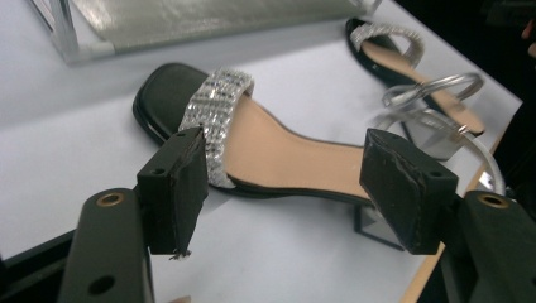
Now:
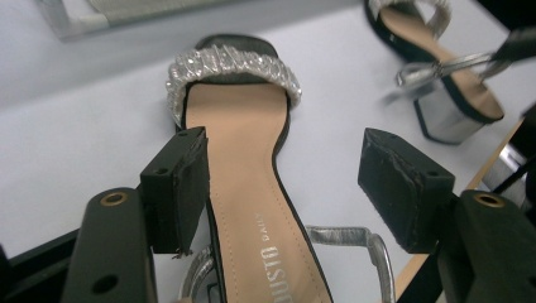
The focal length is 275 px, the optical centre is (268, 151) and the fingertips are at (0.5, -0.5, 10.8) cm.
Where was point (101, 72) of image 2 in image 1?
[106, 93]
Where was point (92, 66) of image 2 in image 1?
[98, 87]
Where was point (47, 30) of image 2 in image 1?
[55, 56]
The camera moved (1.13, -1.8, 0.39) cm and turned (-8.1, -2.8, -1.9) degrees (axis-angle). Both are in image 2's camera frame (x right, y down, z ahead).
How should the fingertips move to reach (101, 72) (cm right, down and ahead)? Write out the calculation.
In image 1: (106, 93)
Lens distortion: small
Without the rotation = (106, 93) rotated by (8.1, 2.8, 1.9) degrees = (120, 48)
Shift in y = 48 - 72 = -24 px
Pixels from centre = 48 - 151 = -103 px
Depth = (focal length × move down - pixels from centre × move ahead) / shift = (275 × (-1.8) - (-103) × 0.39) / (-24) = (-495 - (-40.17)) / (-24) = -454.83 / (-24) = 19.0 cm
Right of the camera = (x - centre x) × depth / focal length = (101 - 268) × 19.0 / 275 = -11.5 cm
Down from the camera = (y - centre y) × depth / focal length = (72 - 151) × 19.0 / 275 = -5.5 cm
Offset = (right, down, depth) - fingertips = (-11.5, -5.5, 19.0) - (0.5, -0.5, 10.8) = (-12.0, -5.0, 8.2) cm
Would the fingertips close on that exact spot? no
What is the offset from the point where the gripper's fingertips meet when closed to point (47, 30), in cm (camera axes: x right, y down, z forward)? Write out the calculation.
In image 1: (55, 56)
Lens distortion: small
Without the rotation = (55, 56) rotated by (8.1, 2.8, 1.9) degrees = (67, 7)
Shift in y = 7 - 30 = -23 px
Pixels from centre = 7 - 151 = -144 px
Depth = (focal length × move down - pixels from centre × move ahead) / shift = (275 × (-1.8) - (-144) × 0.39) / (-23) = (-495 - (-56.16)) / (-23) = -438.84 / (-23) = 19.1 cm
Right of the camera ≈ -15.5 cm
Down from the camera ≈ -8.5 cm
Offset = (right, down, depth) - fingertips = (-15.5, -8.5, 19.1) - (0.5, -0.5, 10.8) = (-16.0, -8.0, 8.3) cm
Would the fingertips close on that exact spot? no
